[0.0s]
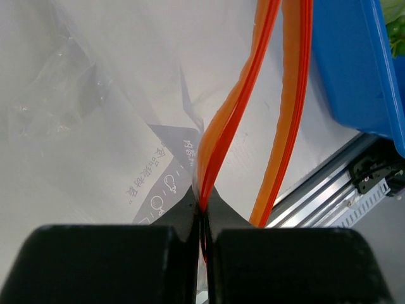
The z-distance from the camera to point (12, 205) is 11.0 in.
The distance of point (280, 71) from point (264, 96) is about 1.8 in.
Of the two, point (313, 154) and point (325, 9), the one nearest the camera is point (325, 9).
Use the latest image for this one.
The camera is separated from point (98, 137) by 11.7 in.
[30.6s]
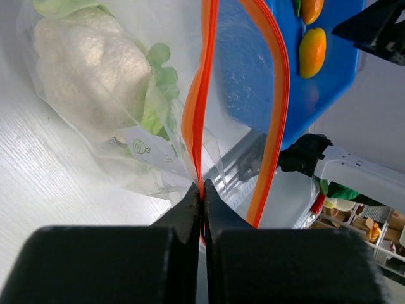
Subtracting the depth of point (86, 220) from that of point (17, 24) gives -4.0 in.
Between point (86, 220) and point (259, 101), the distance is 12.8 in.
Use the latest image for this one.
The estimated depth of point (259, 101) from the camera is 16.6 in.
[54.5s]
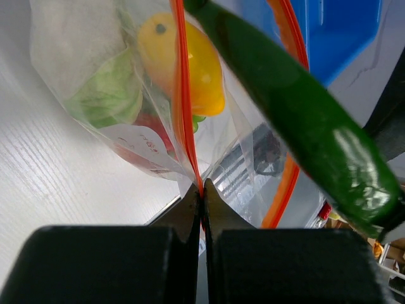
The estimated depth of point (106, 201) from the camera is 12.6 in.
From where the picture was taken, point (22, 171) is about 9.7 in away.
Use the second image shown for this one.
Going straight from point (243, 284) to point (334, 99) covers 24.5 in.
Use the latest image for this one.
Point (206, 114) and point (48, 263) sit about 8.5 in from each other.
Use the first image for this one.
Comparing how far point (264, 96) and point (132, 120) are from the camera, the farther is point (264, 96).
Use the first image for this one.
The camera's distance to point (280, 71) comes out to 14.5 in.
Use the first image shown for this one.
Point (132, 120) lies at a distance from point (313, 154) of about 11.8 in.
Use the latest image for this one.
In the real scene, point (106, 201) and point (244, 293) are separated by 12.8 in, point to point.
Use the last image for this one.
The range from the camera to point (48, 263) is 1.2 in.
